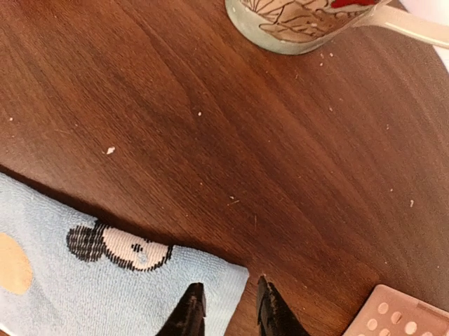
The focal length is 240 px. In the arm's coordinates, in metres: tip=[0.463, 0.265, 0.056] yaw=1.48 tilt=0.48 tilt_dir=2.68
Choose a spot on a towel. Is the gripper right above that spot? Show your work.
Towel: pixel (78, 276)
Spot straight below the gripper: (221, 269)
Offset right in the picture ~ -0.083 m
Offset up in the picture ~ -0.007 m
Picture right, in the arm's axes = (cos(yaw), sin(yaw)) = (cos(1.48), sin(1.48)) = (0.091, 0.996)
Picture up, in the arm's axes = (-sin(yaw), cos(yaw)) = (-0.996, 0.091)
Move = offset right * picture right + offset up * picture up = -0.083 * (0.091, 0.996) + (-0.007) * (-0.996, 0.091) = (-0.001, -0.083) m
Goal = tip + move = (0.463, 0.265) + (-0.001, -0.083) = (0.462, 0.182) m
Length of the move = sqrt((-0.001)**2 + (-0.083)**2) = 0.083 m
Lined up (within 0.02 m)? 0.083 >= 0.02, so no
